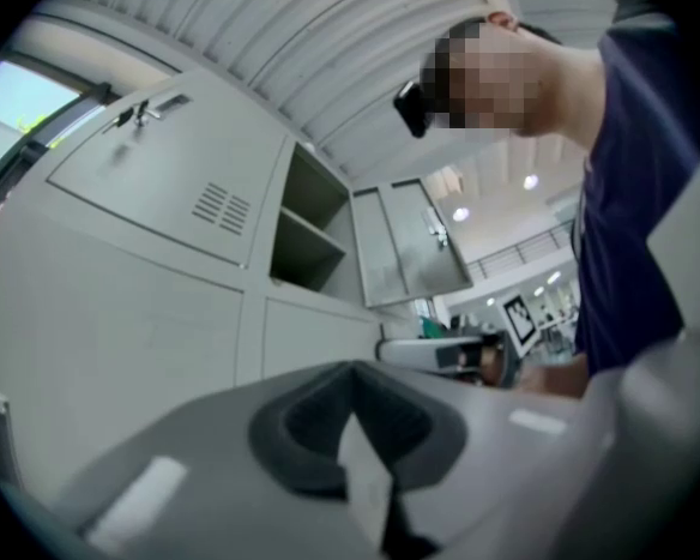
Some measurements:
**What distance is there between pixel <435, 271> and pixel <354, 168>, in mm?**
Roughly 1557 mm.

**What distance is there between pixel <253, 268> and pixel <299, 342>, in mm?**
Roughly 113 mm.

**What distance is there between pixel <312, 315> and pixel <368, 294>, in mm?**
Roughly 198 mm.

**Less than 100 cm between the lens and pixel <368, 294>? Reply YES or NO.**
YES.

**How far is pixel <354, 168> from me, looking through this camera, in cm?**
Roughly 155.3 cm.

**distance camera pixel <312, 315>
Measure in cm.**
Roughly 26.5 cm.

